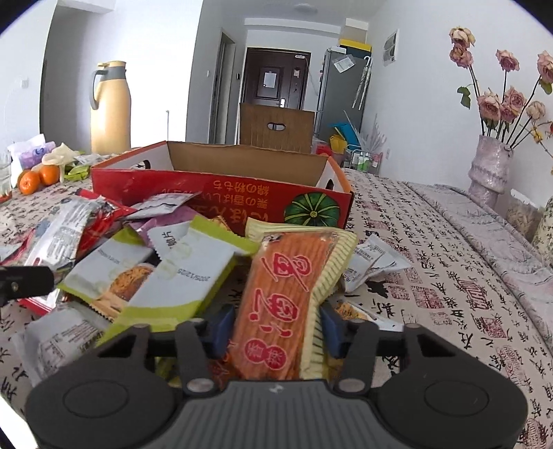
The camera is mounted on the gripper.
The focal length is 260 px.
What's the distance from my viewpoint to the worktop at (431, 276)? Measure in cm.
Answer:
about 26.3 centimeters
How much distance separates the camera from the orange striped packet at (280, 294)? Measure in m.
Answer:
about 0.155 meters
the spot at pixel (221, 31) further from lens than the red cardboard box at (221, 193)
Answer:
yes
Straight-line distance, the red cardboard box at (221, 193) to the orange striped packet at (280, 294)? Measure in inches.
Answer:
about 5.8 inches
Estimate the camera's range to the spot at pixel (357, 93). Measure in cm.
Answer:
about 253.0 centimeters
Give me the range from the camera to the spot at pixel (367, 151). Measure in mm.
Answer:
about 2336 millimeters
